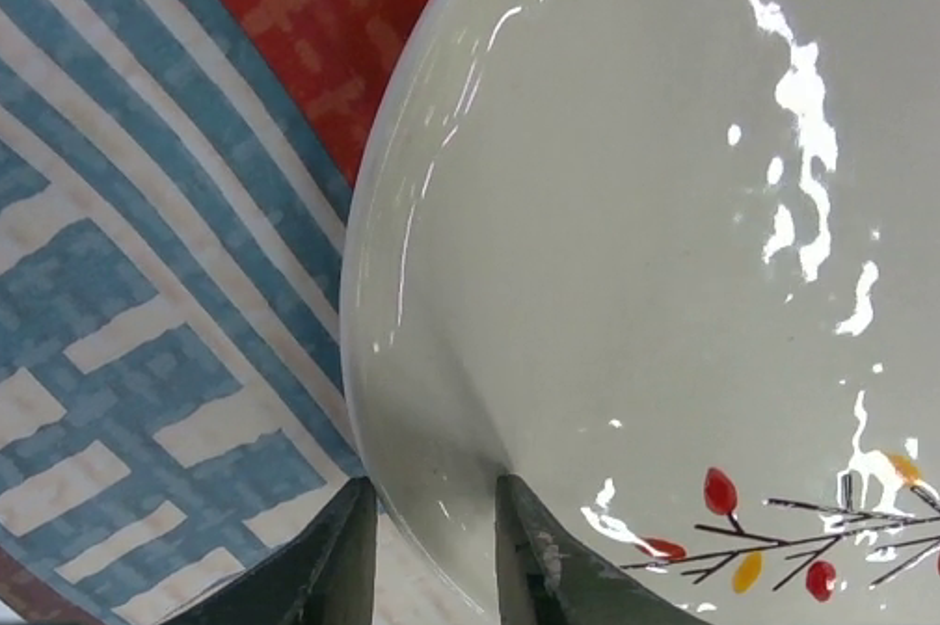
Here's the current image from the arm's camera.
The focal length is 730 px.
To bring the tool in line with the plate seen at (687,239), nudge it right.
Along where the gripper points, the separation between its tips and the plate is 2.2 cm.
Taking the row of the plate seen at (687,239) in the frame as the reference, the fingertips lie below it.
